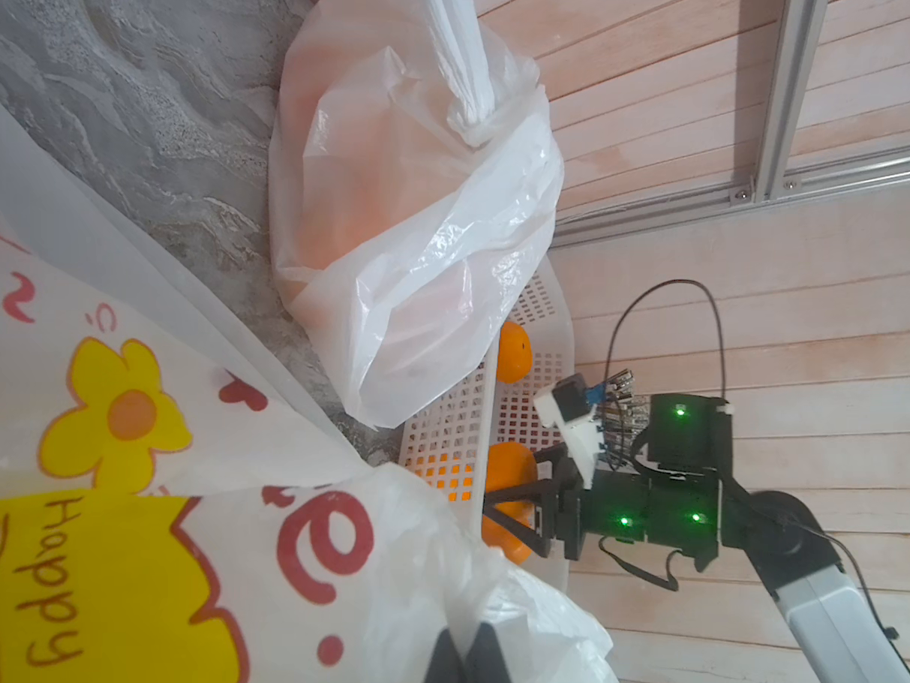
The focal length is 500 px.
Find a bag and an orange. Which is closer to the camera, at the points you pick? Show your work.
Bag: at (418, 172), depth ≈ 29.3 cm
Orange: at (513, 362), depth ≈ 61.3 cm
Compare the depths: 29.3 < 61.3
Closer: bag
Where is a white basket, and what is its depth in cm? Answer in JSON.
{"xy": [448, 437], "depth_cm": 40.8}
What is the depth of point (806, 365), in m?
0.684
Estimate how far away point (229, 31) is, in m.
0.327
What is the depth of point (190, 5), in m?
0.303
